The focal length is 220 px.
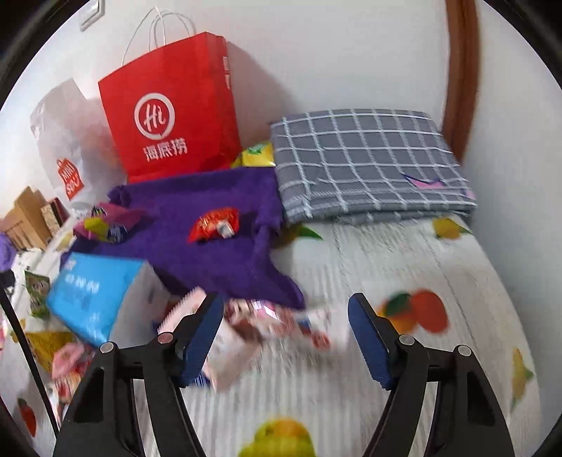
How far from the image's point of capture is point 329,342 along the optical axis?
0.446 feet

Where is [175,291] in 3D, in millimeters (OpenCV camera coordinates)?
(-113, 54, 197)

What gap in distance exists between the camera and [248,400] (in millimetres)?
127

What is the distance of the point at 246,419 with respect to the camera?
11.6cm

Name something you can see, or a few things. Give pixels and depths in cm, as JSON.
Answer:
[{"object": "blurred pink packet", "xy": [267, 324], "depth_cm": 15.2}]

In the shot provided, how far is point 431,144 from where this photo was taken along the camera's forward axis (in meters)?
0.317

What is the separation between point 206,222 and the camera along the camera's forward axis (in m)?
0.250

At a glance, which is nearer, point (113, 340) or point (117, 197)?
point (113, 340)

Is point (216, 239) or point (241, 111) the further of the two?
point (241, 111)

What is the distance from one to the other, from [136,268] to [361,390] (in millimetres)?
209

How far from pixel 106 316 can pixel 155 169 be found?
307 millimetres

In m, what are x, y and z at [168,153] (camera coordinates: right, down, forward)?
(-0.203, -0.147, 0.315)

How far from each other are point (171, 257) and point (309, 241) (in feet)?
0.548

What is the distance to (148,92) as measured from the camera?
0.232m

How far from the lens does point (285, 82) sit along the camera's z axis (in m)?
0.327

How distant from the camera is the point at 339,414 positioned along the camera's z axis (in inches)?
4.50

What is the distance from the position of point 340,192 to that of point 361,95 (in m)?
0.248

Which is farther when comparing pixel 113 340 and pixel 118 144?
pixel 118 144
